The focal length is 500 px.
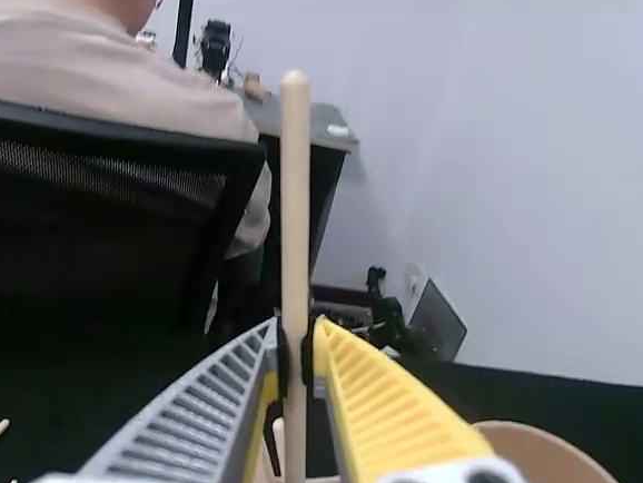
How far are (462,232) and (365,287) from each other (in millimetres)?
672

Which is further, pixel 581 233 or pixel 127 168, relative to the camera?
pixel 581 233

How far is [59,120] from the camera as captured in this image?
0.451 meters

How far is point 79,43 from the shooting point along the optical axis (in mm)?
517

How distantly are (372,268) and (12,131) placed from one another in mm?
1723

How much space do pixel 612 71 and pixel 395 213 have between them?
103.9cm

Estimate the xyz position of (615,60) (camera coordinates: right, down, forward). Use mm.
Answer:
(621, -382, 1067)

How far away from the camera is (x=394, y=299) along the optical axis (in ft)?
6.217

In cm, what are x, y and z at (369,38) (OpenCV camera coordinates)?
(18.6, -77.8, 193.6)

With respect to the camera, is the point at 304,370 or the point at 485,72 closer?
the point at 304,370

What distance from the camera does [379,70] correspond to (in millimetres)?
1951

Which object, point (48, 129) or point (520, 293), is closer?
point (48, 129)

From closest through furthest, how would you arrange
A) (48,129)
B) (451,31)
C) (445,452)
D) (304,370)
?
(445,452) < (304,370) < (48,129) < (451,31)

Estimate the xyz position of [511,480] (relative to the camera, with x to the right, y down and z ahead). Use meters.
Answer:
(0.028, 0.035, 0.074)

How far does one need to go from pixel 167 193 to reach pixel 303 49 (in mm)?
1618

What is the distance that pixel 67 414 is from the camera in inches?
15.24

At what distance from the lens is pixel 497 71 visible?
1.514 metres

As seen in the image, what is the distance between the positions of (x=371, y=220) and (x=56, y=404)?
5.670 feet

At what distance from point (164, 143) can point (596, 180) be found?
92.9 cm

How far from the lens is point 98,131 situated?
1.511ft

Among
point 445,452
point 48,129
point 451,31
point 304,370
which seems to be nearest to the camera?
point 445,452

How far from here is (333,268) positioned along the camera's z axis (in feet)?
6.979

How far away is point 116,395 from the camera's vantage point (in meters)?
0.415
